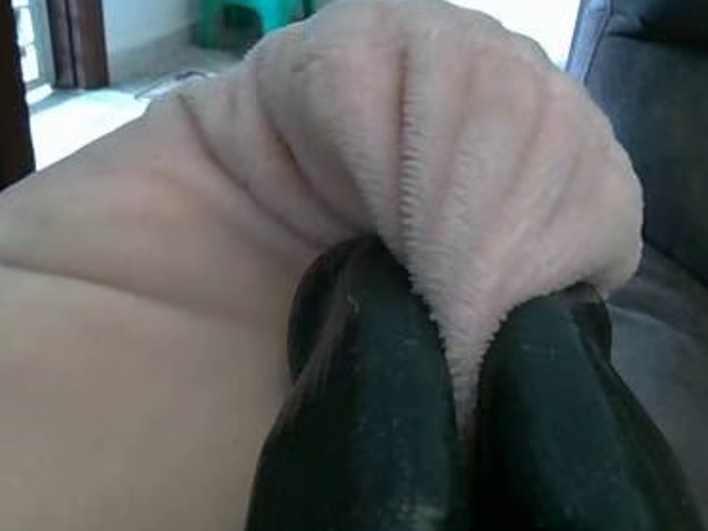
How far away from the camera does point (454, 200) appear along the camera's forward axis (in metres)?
0.073

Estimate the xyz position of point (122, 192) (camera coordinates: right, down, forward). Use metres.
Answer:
(-0.035, -0.011, 0.116)

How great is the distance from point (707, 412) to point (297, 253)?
0.531 metres

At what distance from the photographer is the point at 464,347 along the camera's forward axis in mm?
67

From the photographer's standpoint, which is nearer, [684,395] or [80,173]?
[80,173]

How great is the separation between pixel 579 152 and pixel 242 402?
55mm

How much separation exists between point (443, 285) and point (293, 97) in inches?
1.44

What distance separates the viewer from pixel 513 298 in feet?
0.232

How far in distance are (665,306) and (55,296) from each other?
643mm

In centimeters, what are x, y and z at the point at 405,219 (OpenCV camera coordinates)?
(0.5, -0.5, 7.4)

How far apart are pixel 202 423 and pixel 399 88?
0.053 meters

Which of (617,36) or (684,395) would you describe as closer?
(684,395)

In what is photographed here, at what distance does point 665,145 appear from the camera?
73.3 centimetres

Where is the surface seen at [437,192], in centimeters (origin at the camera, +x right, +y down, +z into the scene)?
(0.8, -0.7, 7.4)

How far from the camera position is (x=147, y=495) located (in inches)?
3.92

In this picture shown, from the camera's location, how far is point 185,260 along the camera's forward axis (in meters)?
0.113

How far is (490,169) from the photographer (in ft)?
0.249

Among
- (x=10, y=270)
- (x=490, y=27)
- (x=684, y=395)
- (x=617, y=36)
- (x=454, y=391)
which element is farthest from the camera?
(x=617, y=36)

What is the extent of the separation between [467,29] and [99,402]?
0.224 ft

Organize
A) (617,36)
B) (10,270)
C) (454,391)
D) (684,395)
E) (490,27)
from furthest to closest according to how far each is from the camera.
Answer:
1. (617,36)
2. (684,395)
3. (10,270)
4. (490,27)
5. (454,391)

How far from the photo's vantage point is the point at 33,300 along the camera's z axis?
4.36 inches

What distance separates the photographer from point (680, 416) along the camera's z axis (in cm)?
53.4

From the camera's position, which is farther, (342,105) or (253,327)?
(253,327)
